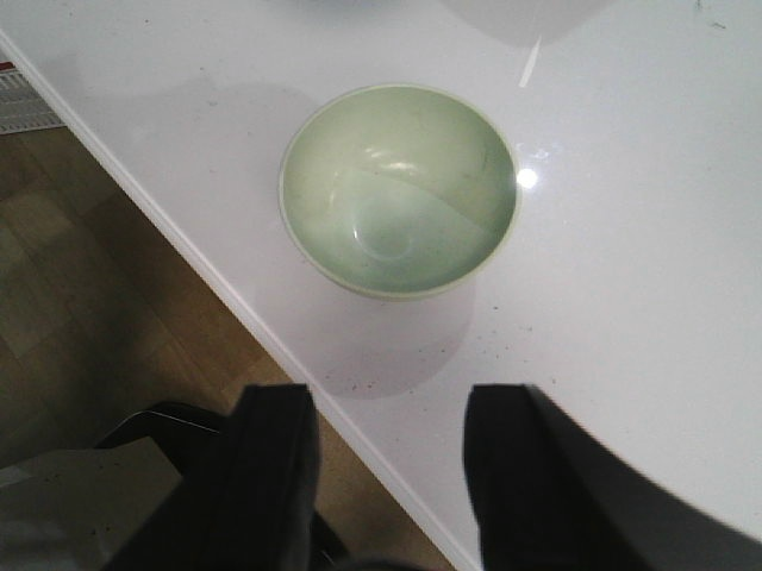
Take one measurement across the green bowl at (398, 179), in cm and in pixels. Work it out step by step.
Physical size ≈ 12.6 cm
Edge pixels: (318, 110), (477, 269)
Size in pixels = √((477 − 318)² + (269 − 110)²) = 225 px
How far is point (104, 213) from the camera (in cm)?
131.4
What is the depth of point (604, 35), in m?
0.436
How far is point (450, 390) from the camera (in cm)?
34.2
